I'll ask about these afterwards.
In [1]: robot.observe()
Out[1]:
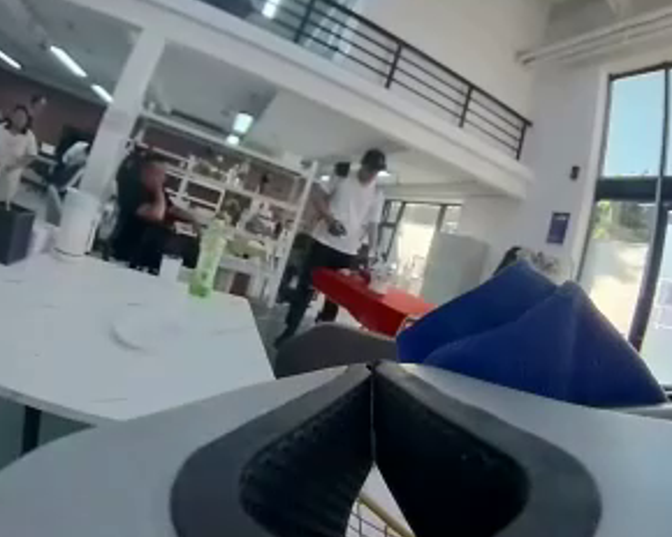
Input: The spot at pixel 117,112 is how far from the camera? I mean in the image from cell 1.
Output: 2.88 m.
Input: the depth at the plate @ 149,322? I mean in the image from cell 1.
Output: 0.70 m.
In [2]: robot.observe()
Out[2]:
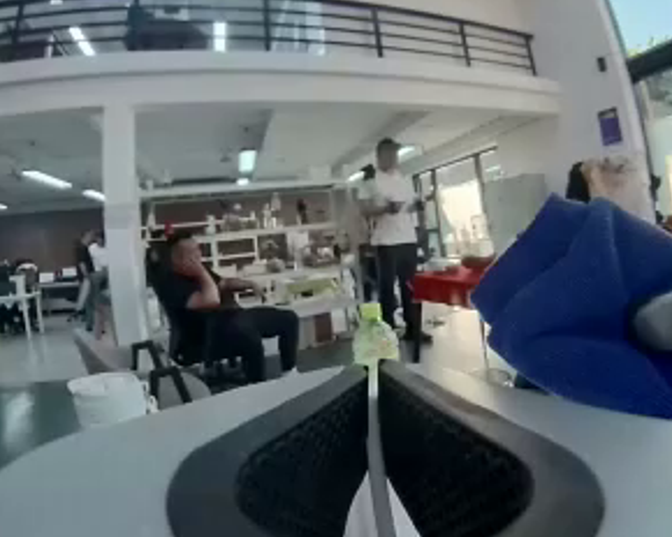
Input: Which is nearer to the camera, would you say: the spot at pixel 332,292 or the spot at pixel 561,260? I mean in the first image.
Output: The spot at pixel 332,292.
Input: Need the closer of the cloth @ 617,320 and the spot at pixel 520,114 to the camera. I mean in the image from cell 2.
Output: The cloth @ 617,320.
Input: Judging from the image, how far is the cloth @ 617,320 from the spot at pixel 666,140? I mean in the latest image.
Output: 4.95 m.
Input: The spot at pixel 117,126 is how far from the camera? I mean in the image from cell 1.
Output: 2.91 m.
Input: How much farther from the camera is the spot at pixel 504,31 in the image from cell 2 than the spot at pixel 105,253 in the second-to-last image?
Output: 2.17 m.
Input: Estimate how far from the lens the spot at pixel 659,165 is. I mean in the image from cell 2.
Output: 3.14 m.
